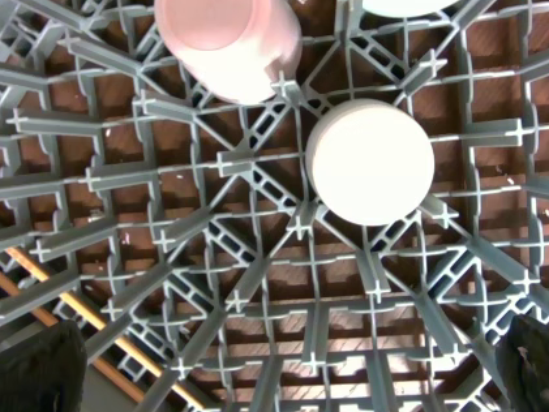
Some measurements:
The distance between the lens and the spot at pixel (150,85) is 30.6 cm.
The distance between the lens and the spot at pixel (440,17) is 27.1 cm.
The distance between the lens and the spot at pixel (91,374) is 32.9 cm.
The distance between the lens and the spot at pixel (166,73) is 30.7 cm.
The distance between the lens and the spot at pixel (386,226) is 29.4 cm.
